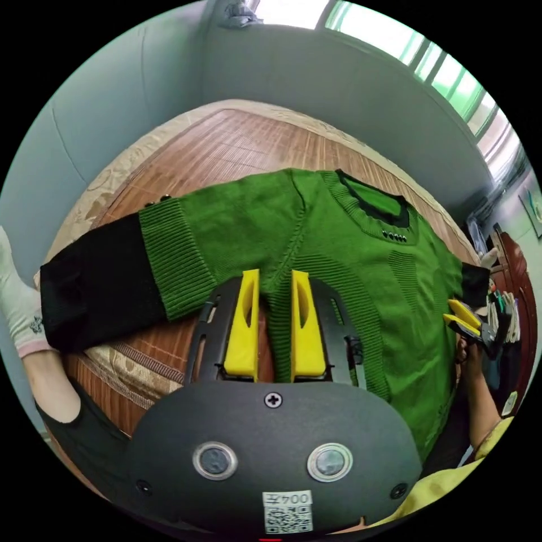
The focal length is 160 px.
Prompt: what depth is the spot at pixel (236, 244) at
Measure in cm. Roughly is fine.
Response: 19 cm.

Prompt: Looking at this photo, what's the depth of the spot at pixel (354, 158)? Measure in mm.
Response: 361 mm.

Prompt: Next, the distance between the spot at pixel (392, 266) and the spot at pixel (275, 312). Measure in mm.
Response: 226 mm.

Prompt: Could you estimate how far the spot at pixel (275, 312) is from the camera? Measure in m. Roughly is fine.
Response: 0.17 m.

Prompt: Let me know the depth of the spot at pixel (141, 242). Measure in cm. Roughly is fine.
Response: 15 cm.

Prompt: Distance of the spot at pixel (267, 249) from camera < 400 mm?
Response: Yep.

